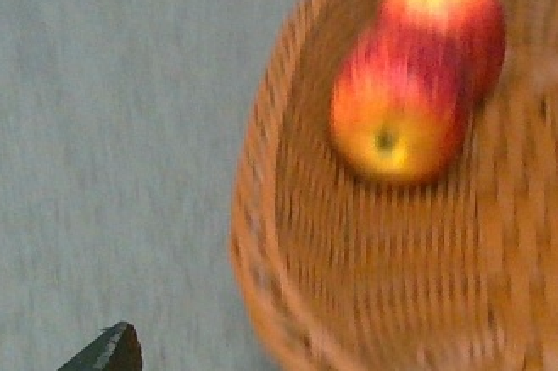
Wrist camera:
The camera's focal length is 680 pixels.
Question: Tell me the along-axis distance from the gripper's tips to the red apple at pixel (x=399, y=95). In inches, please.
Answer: 7.4 inches.

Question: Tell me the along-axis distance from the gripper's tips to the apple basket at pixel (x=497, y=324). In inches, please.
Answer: 5.0 inches.

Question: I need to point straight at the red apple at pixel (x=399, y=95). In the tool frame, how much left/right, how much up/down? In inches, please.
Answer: Right by 0.4 inches and down by 1.5 inches.

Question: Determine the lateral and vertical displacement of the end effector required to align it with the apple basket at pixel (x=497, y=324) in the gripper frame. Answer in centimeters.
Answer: Right by 4.9 centimeters and down by 10.9 centimeters.

